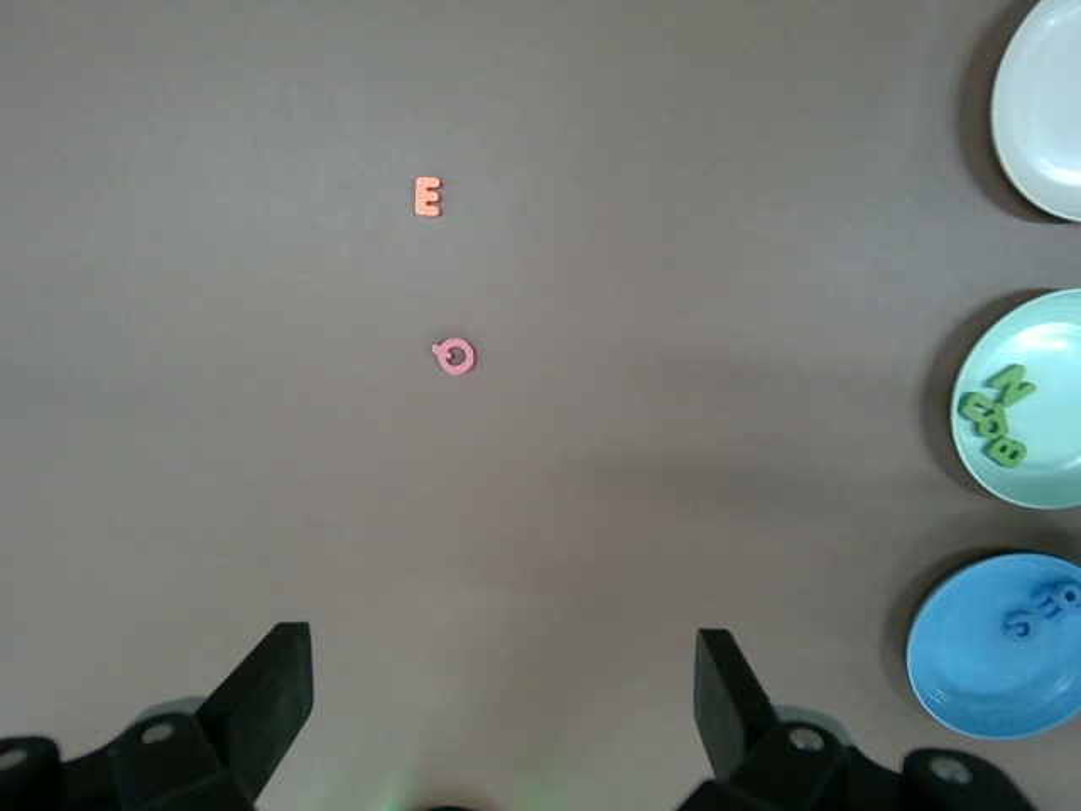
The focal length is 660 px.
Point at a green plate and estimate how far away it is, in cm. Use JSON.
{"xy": [1037, 337], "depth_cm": 58.2}
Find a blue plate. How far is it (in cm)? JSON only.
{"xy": [992, 685], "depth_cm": 65.6}
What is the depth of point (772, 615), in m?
0.648
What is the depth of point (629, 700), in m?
0.670
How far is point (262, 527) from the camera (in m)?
0.636
